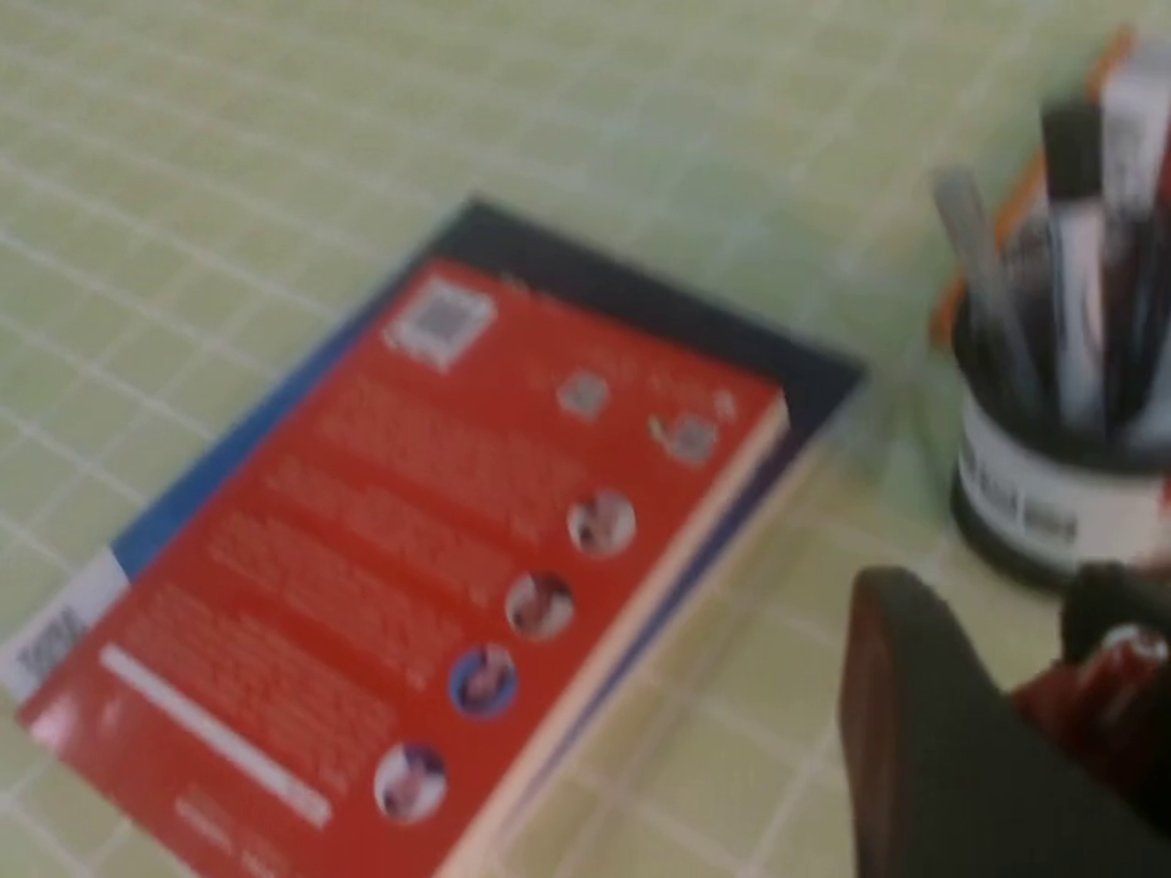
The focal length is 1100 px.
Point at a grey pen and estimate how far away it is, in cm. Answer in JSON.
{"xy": [957, 196], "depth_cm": 28.1}
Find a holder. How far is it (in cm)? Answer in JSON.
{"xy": [1051, 502], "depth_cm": 31.5}
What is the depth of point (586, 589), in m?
0.37
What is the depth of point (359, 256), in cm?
54.3
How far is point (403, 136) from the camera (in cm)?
59.5
